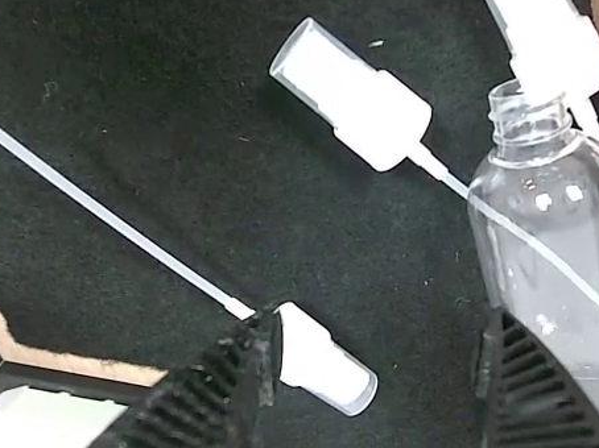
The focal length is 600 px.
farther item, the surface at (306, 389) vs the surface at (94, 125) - The surface at (306, 389)
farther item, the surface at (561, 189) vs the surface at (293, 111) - The surface at (293, 111)
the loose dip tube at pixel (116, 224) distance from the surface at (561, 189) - 5.2 inches
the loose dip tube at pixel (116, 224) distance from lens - 7.7 inches
